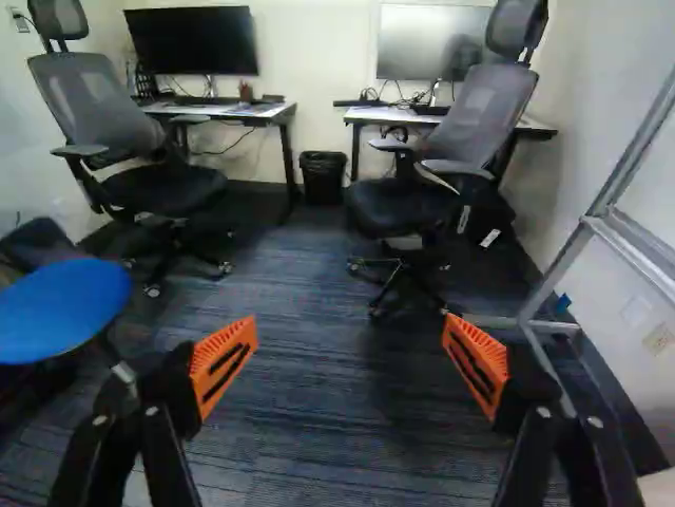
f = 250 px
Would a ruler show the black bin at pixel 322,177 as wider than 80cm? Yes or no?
no
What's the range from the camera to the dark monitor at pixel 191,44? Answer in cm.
159.8cm
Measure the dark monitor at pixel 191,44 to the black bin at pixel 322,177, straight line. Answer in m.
1.179m
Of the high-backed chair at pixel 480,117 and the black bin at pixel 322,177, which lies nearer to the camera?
the high-backed chair
